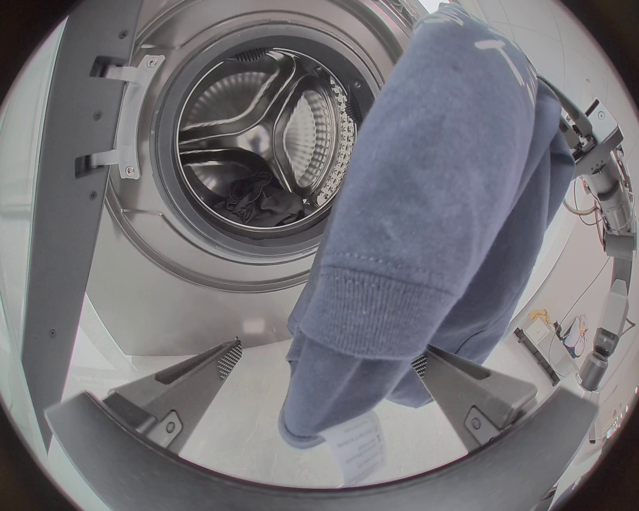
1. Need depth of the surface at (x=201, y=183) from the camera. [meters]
Around 0.375 m.
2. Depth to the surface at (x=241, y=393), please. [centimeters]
Around 30.5 cm.
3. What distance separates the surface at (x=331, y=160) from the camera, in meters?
Around 0.500 m.
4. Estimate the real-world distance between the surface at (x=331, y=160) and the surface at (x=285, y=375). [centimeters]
Around 63.1 cm.
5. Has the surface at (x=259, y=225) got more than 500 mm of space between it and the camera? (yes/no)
No.
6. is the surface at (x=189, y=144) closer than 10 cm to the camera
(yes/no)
No.
